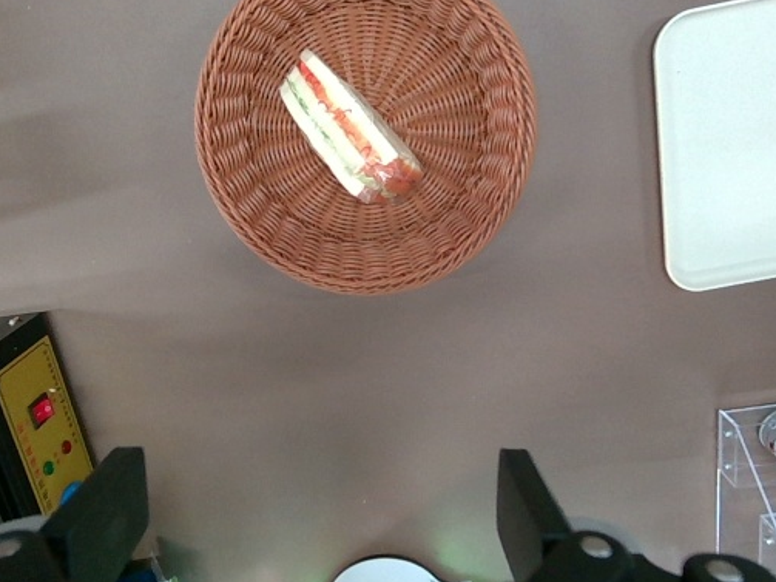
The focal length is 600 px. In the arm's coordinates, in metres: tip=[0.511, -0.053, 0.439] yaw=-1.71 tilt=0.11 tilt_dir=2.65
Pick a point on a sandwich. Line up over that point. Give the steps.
Sandwich: pixel (349, 131)
Going straight down, the gripper lands at: (373, 201)
Error right in the picture ~ -0.016 m
Error up in the picture ~ 0.069 m
Picture right, in the arm's axes = (cos(yaw), sin(yaw)) = (cos(-1.71), sin(-1.71)) = (-0.139, -0.990)
Picture up, in the arm's axes = (-sin(yaw), cos(yaw)) = (0.990, -0.139)
Move = error right * picture right + error up * picture up = -0.016 * (-0.139, -0.990) + 0.069 * (0.990, -0.139) = (0.071, 0.006) m
New position = tip + move = (0.511, -0.053) + (0.071, 0.006) = (0.582, -0.047) m
Distance to move = sqrt(0.071**2 + 0.006**2) = 0.071 m
Lined up before the move (within 0.02 m)? 0.071 >= 0.02, so no
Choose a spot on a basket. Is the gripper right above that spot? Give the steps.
Basket: pixel (445, 57)
Going straight down, the gripper lands at: (373, 201)
Error right in the picture ~ 0.065 m
Error up in the picture ~ 0.129 m
Picture right, in the arm's axes = (cos(yaw), sin(yaw)) = (cos(-1.71), sin(-1.71)) = (-0.139, -0.990)
Picture up, in the arm's axes = (-sin(yaw), cos(yaw)) = (0.990, -0.139)
Move = error right * picture right + error up * picture up = 0.065 * (-0.139, -0.990) + 0.129 * (0.990, -0.139) = (0.119, -0.082) m
New position = tip + move = (0.511, -0.053) + (0.119, -0.082) = (0.630, -0.135) m
Distance to move = sqrt(0.119**2 + (-0.082)**2) = 0.145 m
Lined up (within 0.02 m)? 0.145 >= 0.02, so no
